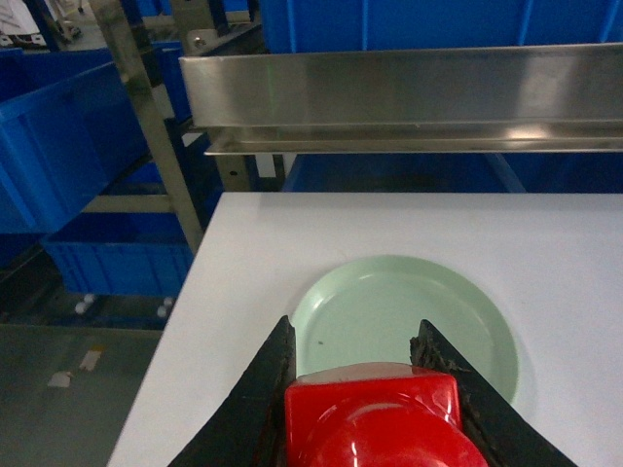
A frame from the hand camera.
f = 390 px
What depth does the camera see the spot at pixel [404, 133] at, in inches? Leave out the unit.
16.0
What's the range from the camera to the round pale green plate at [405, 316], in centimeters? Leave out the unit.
35.2
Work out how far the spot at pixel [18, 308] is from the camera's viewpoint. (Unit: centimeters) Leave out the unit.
106.2
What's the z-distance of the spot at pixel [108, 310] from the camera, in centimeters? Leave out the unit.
107.2
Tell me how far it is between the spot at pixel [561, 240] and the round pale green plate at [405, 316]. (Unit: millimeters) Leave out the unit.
201
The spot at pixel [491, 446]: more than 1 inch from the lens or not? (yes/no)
Yes
